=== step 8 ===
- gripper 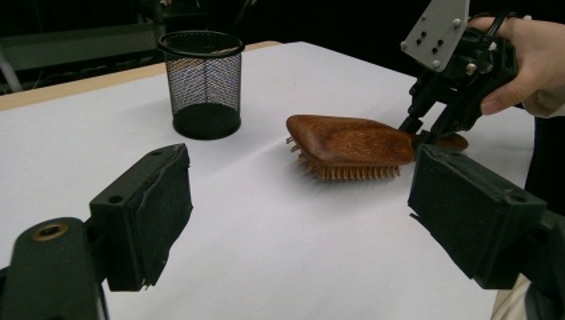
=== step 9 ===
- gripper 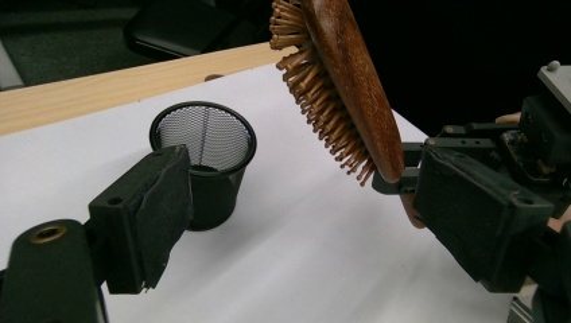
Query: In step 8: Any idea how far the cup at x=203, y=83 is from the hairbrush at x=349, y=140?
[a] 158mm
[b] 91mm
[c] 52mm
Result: a
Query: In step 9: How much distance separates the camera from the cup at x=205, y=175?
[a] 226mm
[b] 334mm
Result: a
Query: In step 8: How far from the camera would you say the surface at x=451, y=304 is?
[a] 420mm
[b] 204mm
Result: b
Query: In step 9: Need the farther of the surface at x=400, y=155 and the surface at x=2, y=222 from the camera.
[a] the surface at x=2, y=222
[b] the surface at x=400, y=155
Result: a
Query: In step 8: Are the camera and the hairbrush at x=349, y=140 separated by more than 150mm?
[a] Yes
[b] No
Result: a
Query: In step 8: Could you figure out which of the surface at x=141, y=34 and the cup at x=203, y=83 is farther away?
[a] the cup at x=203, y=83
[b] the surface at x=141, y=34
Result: b
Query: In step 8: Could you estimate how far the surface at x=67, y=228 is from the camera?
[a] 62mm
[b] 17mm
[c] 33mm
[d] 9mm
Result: a
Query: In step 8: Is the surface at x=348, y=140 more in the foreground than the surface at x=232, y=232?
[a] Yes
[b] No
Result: b
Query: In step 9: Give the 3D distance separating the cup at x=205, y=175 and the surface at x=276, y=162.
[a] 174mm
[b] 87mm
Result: a
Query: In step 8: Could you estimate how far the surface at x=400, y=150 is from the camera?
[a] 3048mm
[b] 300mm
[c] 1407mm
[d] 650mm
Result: b
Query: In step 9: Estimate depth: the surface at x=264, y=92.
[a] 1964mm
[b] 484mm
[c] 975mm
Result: b
